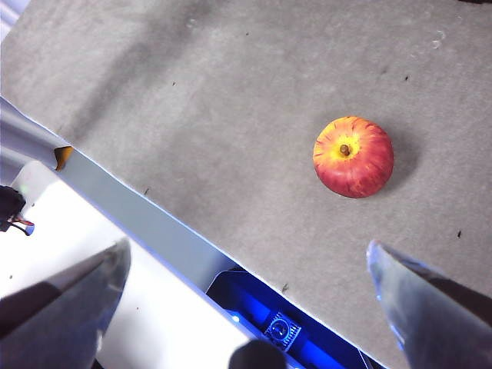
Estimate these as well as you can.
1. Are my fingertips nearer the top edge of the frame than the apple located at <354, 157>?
No.
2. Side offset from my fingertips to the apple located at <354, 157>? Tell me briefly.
8.7 cm to the right or so.
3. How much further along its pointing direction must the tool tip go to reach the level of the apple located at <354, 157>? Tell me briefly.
Looks like 16.6 cm.
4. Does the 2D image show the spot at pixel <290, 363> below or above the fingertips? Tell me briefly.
In the 2D image, the spot at pixel <290, 363> is below the fingertips.
